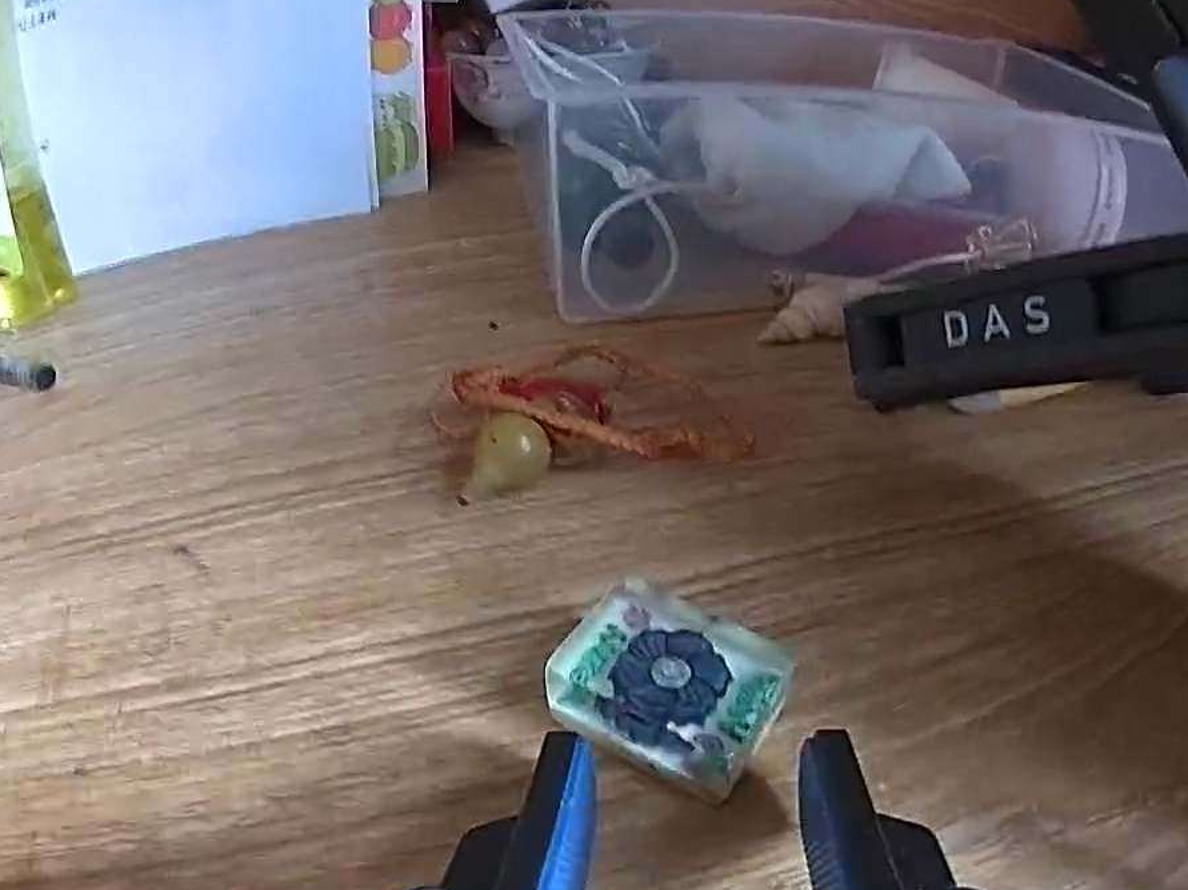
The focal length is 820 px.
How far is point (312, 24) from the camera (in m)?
0.236
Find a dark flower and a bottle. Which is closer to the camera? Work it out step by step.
Dark flower: at (668, 678), depth ~ 13.1 cm
Bottle: at (23, 264), depth ~ 21.5 cm
Compare the depths: 13.1 < 21.5
Closer to the camera: dark flower
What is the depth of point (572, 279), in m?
0.221
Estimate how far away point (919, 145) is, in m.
0.216
